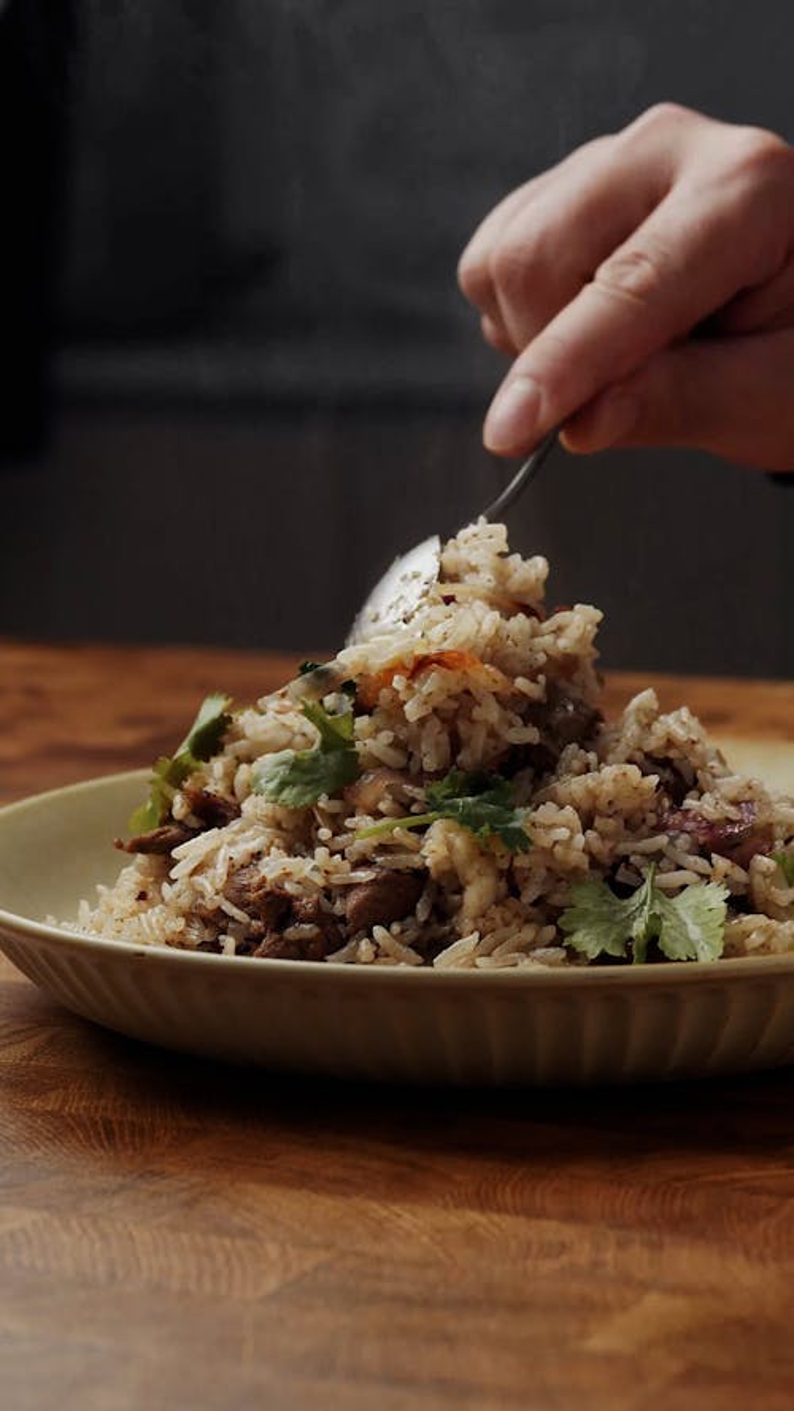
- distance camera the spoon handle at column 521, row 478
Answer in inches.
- It's about 34.9 in away.
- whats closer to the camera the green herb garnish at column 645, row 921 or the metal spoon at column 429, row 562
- the green herb garnish
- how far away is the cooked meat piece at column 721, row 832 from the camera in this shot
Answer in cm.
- It's 67.8 cm away.
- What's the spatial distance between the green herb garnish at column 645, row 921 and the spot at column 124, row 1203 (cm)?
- That's roughly 13.2 cm.
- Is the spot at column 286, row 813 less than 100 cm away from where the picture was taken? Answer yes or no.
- Yes.
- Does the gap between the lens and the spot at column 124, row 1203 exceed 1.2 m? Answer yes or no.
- No.
